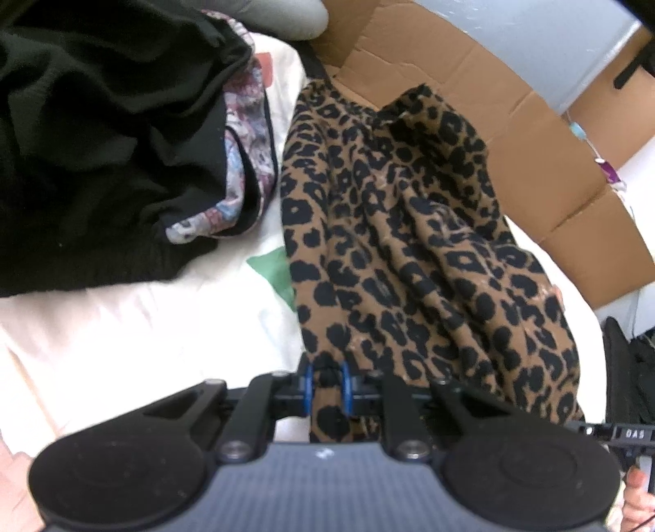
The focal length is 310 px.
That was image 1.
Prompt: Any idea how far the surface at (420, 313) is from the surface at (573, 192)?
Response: 509 mm

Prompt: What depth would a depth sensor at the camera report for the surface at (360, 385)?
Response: 102 mm

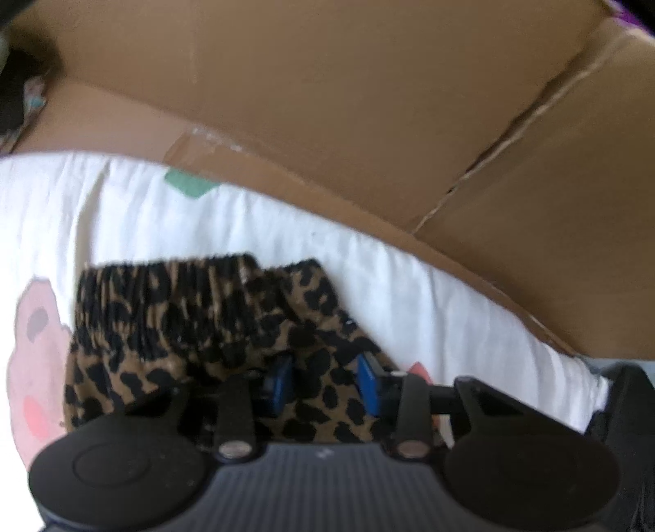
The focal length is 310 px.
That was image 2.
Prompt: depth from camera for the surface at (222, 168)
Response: 190 mm

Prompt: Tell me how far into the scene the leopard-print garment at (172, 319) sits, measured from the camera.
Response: 121 mm

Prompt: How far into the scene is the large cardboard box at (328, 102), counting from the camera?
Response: 142 mm

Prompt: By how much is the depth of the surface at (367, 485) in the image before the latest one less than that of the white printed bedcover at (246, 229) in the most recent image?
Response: 134 mm

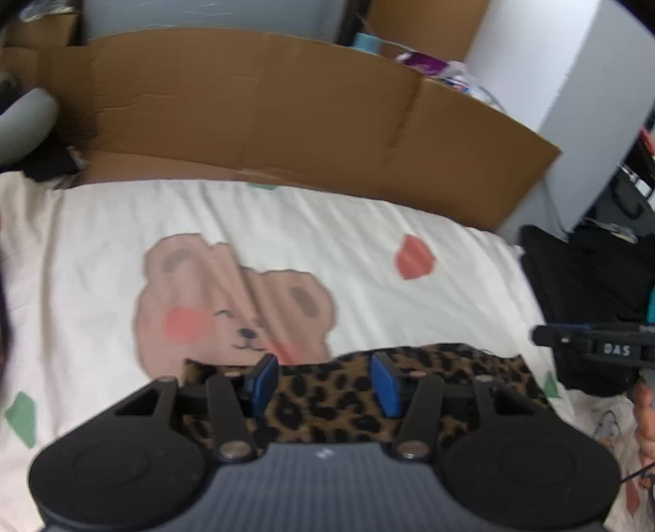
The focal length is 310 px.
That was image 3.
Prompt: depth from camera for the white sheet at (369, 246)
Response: 366 mm

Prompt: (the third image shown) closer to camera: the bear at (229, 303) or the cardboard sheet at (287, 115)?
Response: the bear

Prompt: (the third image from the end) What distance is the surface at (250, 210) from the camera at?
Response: 202 mm

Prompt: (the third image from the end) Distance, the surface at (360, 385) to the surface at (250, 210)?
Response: 149 mm

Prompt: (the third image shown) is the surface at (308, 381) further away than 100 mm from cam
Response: yes

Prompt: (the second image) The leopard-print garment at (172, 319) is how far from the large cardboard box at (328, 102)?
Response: 139 mm

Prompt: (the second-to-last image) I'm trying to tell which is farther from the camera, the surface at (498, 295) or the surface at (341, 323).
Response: the surface at (498, 295)

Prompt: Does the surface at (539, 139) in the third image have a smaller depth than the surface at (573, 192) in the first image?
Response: yes

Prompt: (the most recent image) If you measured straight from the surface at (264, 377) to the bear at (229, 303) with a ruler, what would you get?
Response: 180 mm

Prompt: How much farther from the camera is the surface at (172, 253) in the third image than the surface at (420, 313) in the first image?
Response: 72 mm

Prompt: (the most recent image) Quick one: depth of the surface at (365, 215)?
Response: 397 mm

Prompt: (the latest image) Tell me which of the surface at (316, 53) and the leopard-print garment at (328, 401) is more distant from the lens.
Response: the surface at (316, 53)

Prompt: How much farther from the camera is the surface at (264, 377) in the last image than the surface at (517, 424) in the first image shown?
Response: 45 mm

